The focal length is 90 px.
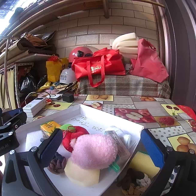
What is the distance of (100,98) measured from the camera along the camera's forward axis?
52.8cm

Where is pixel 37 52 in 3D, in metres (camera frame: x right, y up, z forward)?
(-0.563, 0.427, 0.657)

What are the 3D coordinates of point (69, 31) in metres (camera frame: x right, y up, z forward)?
(-0.361, 0.840, 0.905)

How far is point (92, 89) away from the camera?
71.9 cm

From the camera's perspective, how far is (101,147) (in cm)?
11.3

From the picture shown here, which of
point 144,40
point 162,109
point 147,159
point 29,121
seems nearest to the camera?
point 147,159

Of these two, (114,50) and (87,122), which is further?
(114,50)

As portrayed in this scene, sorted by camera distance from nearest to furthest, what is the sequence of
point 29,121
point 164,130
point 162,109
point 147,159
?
point 147,159 < point 164,130 < point 29,121 < point 162,109

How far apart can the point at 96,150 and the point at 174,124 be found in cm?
32.9

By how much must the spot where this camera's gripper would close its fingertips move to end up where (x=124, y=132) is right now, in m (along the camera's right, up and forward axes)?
(0.067, -0.053, 0.113)

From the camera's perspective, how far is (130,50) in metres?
0.658

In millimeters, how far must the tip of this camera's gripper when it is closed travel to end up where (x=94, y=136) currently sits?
21

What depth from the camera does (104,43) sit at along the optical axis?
90.4cm

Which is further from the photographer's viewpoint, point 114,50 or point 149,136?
point 114,50

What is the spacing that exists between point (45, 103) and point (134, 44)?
0.747 metres

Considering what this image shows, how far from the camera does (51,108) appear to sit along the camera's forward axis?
409mm

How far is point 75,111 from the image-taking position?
0.343 m

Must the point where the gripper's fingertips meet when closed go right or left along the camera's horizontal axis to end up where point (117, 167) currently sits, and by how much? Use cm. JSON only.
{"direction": "right", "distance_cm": 2.0}

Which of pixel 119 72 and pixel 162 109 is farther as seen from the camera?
pixel 119 72

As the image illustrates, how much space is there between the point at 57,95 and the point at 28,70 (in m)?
0.777

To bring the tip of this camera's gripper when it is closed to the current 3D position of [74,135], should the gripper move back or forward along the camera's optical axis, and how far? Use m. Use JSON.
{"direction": "forward", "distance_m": 0.046}

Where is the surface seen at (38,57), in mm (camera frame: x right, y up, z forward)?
(-592, 409, 724)

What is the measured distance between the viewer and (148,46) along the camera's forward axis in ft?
1.909

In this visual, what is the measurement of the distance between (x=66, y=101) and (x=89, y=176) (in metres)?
0.437

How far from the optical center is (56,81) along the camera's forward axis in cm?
86.9

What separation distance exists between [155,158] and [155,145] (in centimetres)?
1.3

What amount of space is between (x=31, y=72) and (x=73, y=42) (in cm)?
61.3
